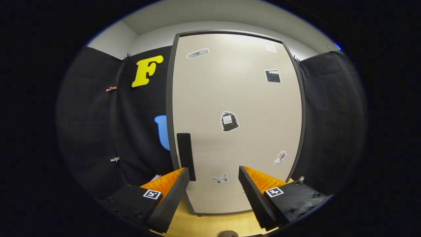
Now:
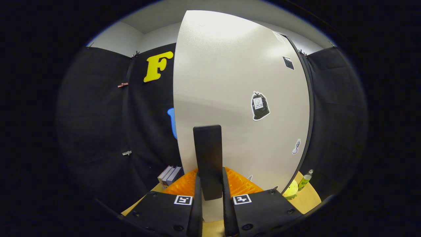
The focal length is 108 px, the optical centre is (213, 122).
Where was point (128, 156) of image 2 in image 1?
[116, 162]
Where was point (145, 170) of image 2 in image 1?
[134, 176]
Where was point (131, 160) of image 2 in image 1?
[119, 167]
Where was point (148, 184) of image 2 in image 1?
hidden
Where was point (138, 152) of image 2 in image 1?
[126, 159]
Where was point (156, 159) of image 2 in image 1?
[144, 167]
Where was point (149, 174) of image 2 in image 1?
[138, 182]
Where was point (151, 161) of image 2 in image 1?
[139, 167]
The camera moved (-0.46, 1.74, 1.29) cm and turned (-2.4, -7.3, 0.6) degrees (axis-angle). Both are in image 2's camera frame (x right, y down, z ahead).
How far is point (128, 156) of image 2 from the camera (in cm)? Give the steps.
Match in image 1: (116, 162)
Lens distortion: too large to triangulate
Depth by eye ~ 30.4 cm
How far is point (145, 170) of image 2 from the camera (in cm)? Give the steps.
Match in image 1: (134, 176)
Lens distortion: too large to triangulate
Depth by eye ~ 33.7 cm
